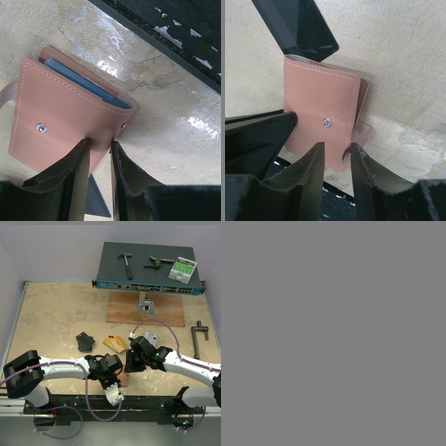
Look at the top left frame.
**Check the distance from my fingertips to the card holder @ (60, 114). Reply in plain English.**
36 millimeters in a straight line.

**What is the lateral distance, with direction, from the gripper tips to the blue card @ (87, 82)? Reply in plain English.**
From here, 7 millimeters to the left.

